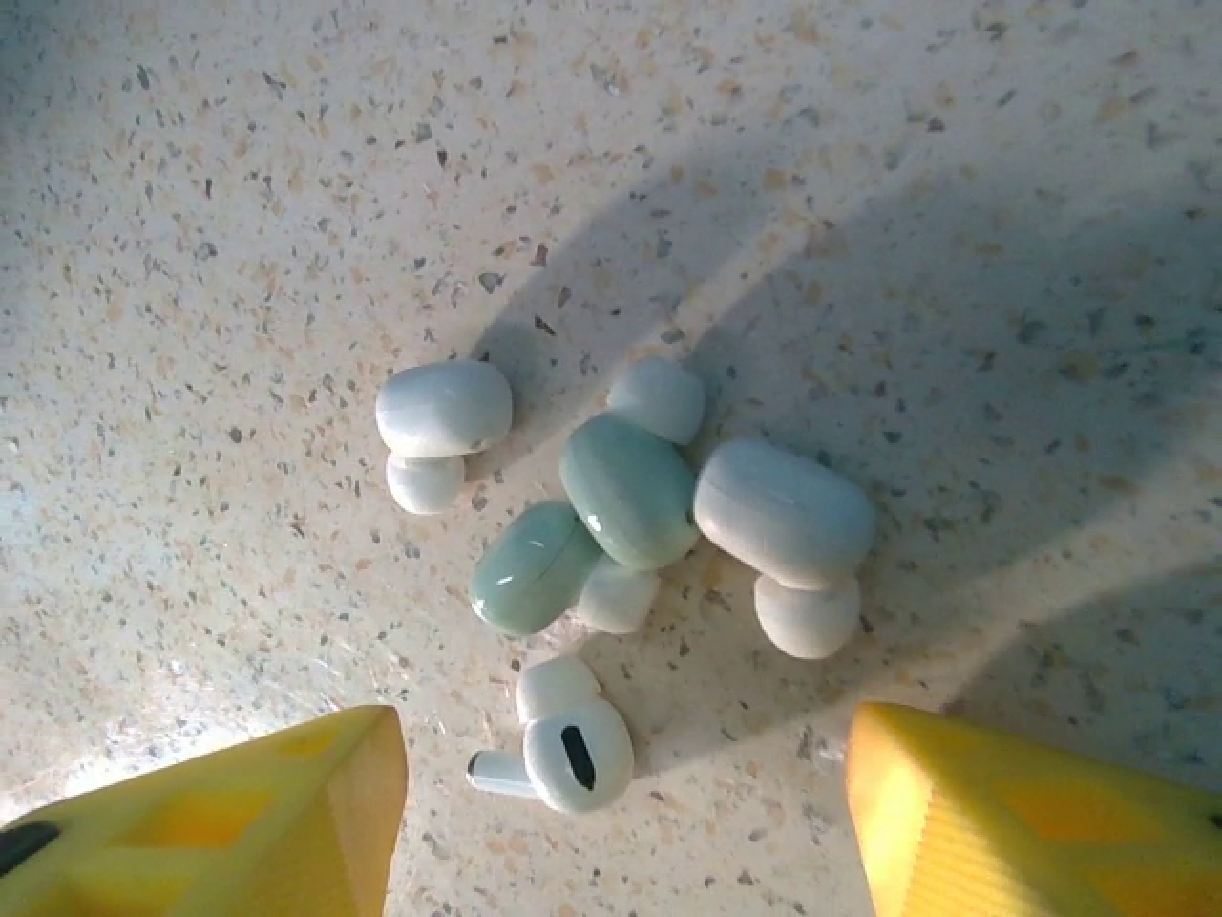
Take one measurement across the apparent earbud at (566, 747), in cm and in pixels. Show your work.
True span: about 1.8 cm
Edges: (520, 720), (627, 783)
Span in pixels = sqrt((627 - 520)^2 + (783 - 720)^2) = 124 px
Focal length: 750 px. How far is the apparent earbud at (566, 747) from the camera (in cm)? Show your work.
Depth = focal length * true span / span in pixels = 750 * 1.8 / 124 = 10.9 cm
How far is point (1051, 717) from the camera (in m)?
0.084
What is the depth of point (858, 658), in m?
0.094
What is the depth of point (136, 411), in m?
0.167
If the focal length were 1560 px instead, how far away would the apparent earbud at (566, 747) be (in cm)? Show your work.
Depth = focal length * true span / span in pixels = 1560 * 1.8 / 124 = 22.6 cm
